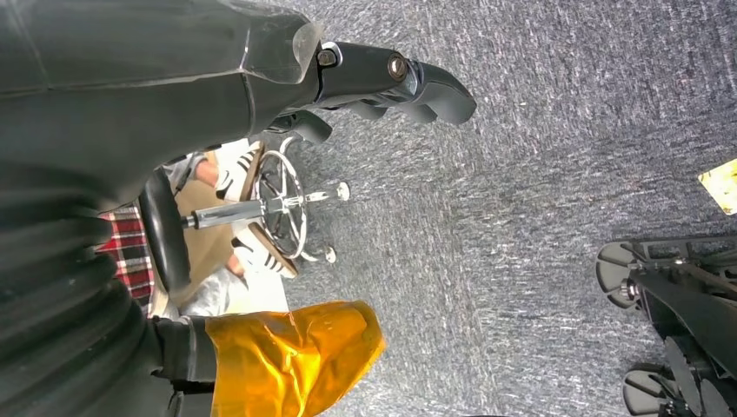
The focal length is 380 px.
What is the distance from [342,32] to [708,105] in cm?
73.2

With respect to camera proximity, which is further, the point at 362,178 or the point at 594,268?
the point at 362,178

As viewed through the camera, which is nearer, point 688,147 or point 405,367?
point 688,147

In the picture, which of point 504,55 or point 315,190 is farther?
point 315,190

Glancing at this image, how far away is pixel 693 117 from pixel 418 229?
0.515m

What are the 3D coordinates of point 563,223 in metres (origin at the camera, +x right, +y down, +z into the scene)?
(0.313, 0.019, 0.604)

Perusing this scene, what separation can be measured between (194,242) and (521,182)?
91.4 cm

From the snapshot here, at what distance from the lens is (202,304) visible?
112.5 cm

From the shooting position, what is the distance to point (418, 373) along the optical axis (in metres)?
0.941

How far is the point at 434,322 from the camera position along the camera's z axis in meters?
0.868

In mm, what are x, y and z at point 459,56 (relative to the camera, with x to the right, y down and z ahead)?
(165, -289, 691)

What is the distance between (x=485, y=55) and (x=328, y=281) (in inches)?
30.68

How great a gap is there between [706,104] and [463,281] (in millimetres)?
482

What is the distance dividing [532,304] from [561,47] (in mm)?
432

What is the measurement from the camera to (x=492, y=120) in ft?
2.181

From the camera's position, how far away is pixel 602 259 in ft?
1.836

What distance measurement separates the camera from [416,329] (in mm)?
919

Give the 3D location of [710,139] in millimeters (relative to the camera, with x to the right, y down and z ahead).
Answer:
(415, -89, 452)

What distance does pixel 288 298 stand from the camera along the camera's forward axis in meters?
1.389

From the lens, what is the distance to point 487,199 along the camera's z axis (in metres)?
0.703

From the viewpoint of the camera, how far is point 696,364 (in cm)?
27.3

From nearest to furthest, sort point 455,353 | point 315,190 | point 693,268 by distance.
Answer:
point 693,268
point 455,353
point 315,190

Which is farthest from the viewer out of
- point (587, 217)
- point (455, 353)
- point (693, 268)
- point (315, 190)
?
point (315, 190)
